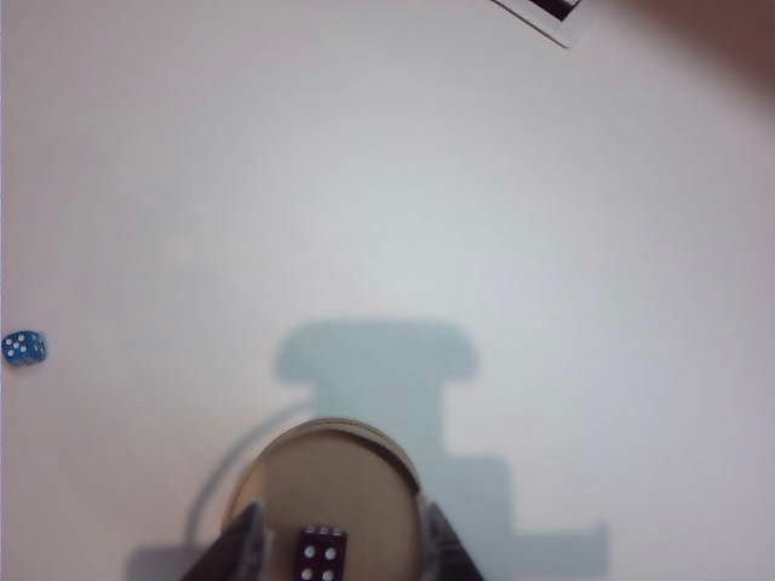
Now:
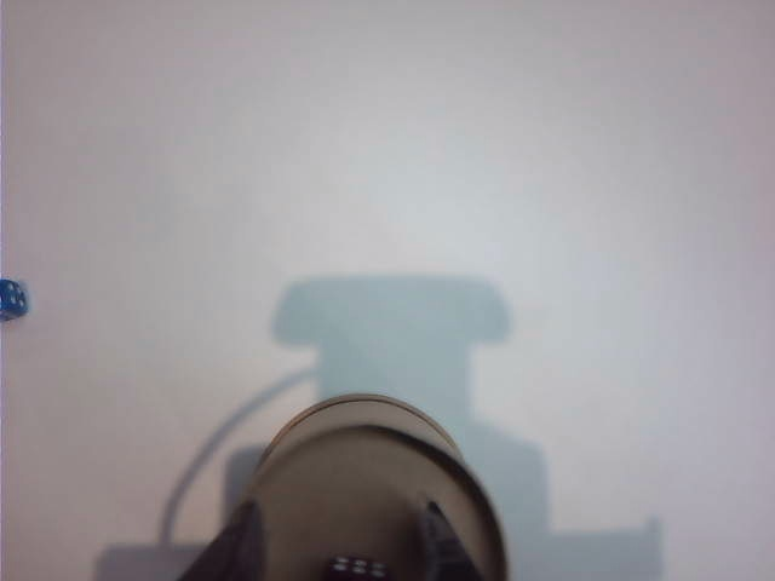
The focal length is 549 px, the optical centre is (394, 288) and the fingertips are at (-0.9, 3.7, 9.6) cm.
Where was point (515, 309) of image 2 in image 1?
[480, 349]
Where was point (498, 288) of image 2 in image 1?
[466, 331]
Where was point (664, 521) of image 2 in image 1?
[611, 525]
